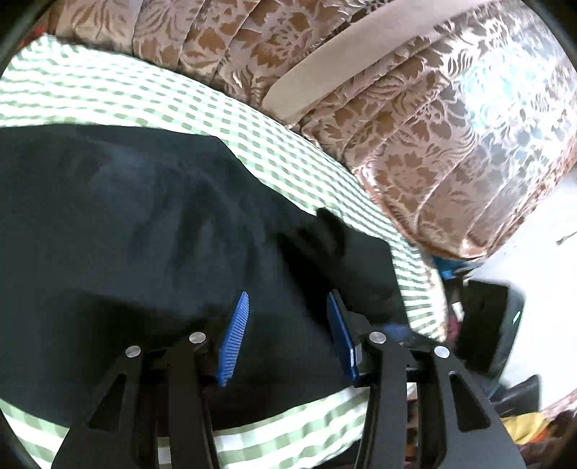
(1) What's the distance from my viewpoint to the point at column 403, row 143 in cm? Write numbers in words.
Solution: Forty-seven centimetres
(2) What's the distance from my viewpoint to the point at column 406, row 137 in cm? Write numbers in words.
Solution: Forty-five centimetres
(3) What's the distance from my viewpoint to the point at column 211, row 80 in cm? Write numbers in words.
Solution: Thirty-two centimetres
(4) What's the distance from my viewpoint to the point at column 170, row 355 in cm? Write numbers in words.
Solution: Six centimetres
